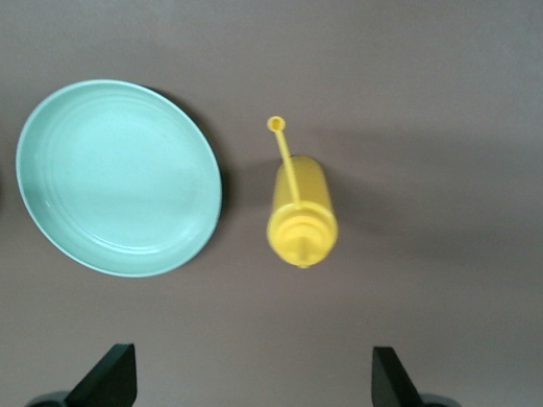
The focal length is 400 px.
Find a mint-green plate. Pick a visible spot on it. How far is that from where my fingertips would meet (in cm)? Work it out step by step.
Where the fingertips would meet: pixel (258, 355), depth ≈ 16.4 cm
Mint-green plate: pixel (119, 174), depth ≈ 40.7 cm
Ahead = object depth - fingertip depth = 40.7 - 16.4 = 24.3 cm
Right of the fingertips ≈ -15.7 cm
Down from the fingertips ≈ -9.4 cm
Total distance = √(ahead² + right² + down²) = √(24.3² + (-15.7)² + (-9.4)²) = 30.4 cm
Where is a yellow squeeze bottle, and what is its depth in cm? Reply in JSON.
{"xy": [301, 232], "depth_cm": 26.7}
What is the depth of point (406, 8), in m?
0.356
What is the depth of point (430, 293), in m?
0.455
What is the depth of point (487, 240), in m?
0.431
